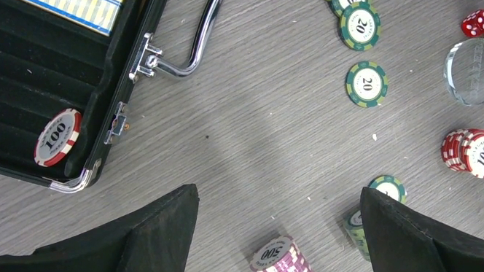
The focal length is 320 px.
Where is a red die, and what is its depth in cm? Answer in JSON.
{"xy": [477, 22], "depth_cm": 28.2}
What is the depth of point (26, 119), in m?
0.207
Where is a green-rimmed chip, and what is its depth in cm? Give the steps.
Pixel: (359, 22)
Endpoints: (360, 2), (360, 50)
Span in pixels = 50 - 2 = 48 px
Physical span ~ 4.0 cm
Depth = focal length * physical span / span in pixels = 320 * 4.0 / 48 = 26.7 cm
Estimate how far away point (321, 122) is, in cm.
26.9
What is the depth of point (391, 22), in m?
0.280
